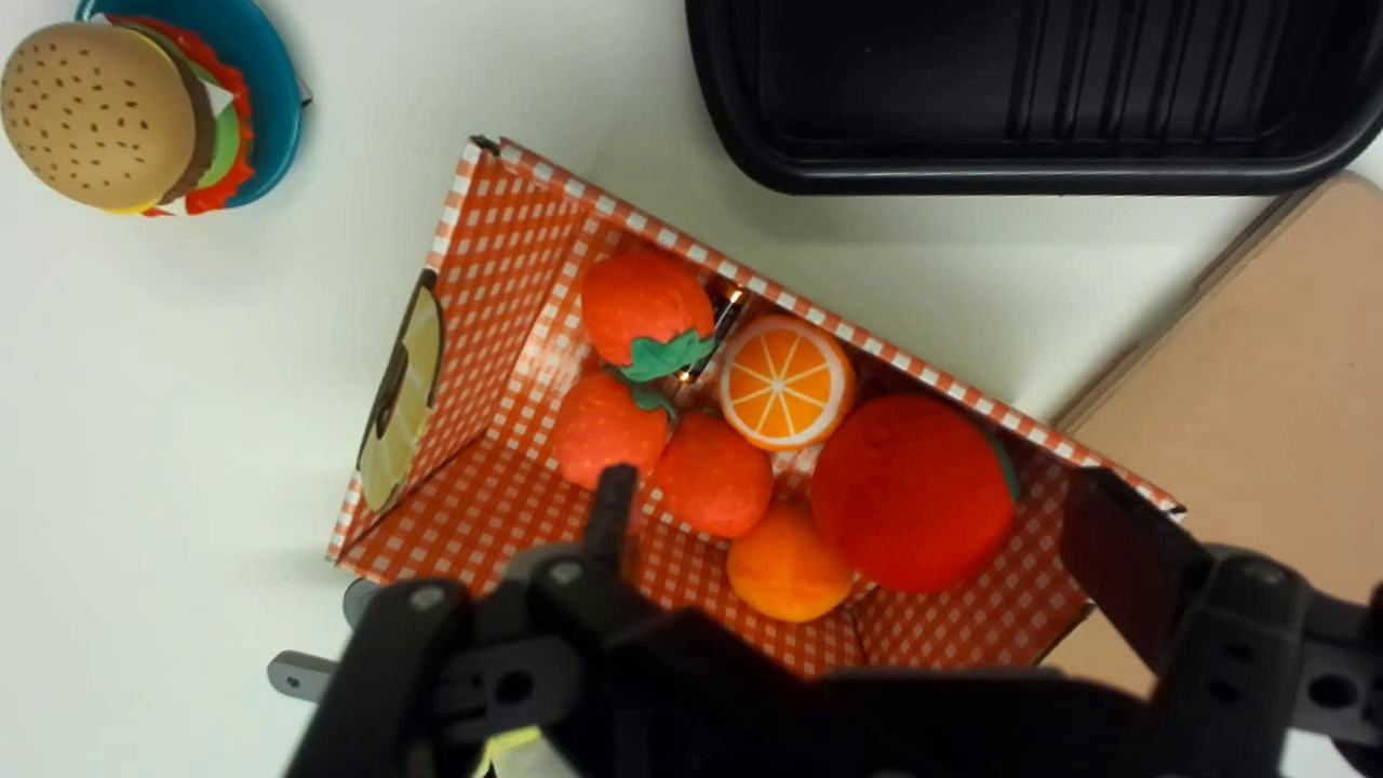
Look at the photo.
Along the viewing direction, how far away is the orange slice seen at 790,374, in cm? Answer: Depth: 31.8 centimeters.
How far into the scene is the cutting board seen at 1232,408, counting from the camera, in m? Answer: Somewhere near 0.342 meters.
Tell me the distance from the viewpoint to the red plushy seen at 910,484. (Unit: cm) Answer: Roughly 29.9 centimeters from the viewpoint.
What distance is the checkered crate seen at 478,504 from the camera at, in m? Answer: Roughly 0.357 meters.
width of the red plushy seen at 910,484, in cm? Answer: Looks like 7.6 centimeters.
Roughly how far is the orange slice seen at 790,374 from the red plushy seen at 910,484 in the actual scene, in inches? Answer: About 2.5 inches, straight-line.
